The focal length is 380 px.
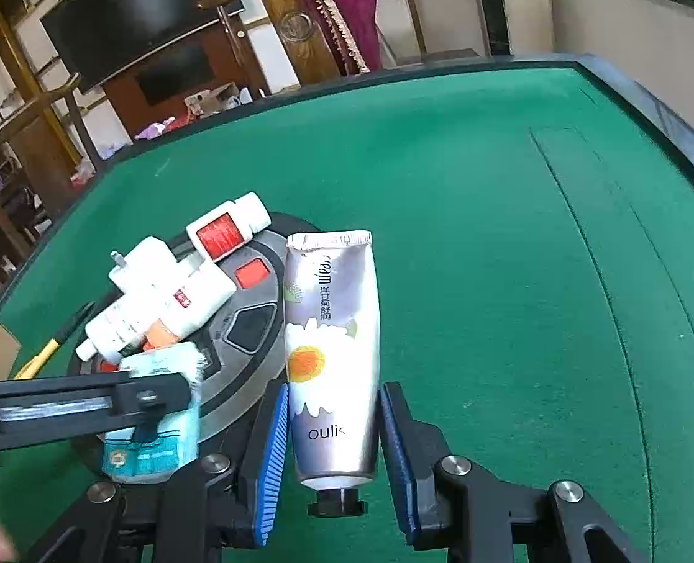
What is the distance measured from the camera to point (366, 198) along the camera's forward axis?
0.289 m

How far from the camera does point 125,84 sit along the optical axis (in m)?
1.926

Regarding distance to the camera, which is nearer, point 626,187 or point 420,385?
point 420,385

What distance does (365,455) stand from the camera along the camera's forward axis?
10.2cm

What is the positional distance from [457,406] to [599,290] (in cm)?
10.4

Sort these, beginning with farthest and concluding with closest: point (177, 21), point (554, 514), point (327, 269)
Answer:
1. point (177, 21)
2. point (327, 269)
3. point (554, 514)

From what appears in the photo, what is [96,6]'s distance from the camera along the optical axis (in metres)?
1.429

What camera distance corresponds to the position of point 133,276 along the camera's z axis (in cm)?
25.9

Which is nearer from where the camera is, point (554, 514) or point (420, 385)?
point (554, 514)

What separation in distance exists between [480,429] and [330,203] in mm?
207

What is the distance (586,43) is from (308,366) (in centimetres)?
185.7

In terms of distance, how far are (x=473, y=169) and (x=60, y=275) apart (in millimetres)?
466

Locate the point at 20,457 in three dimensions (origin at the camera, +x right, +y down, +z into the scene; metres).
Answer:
(-0.257, 0.138, 0.194)

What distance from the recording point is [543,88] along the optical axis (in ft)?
1.202

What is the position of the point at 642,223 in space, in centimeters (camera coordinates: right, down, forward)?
(19.7, -4.0, 19.6)

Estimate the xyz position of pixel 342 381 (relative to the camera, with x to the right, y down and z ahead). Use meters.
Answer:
(-0.001, 0.030, 0.111)

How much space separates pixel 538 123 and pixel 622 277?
0.201 m

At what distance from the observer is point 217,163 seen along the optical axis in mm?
433

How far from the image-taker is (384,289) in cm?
22.0

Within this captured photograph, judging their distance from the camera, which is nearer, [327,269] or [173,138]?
[327,269]

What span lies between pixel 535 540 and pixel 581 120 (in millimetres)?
373

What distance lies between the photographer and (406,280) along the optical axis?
0.221 m

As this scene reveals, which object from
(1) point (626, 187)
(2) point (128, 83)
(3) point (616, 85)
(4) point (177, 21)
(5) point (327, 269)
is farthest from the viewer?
(2) point (128, 83)
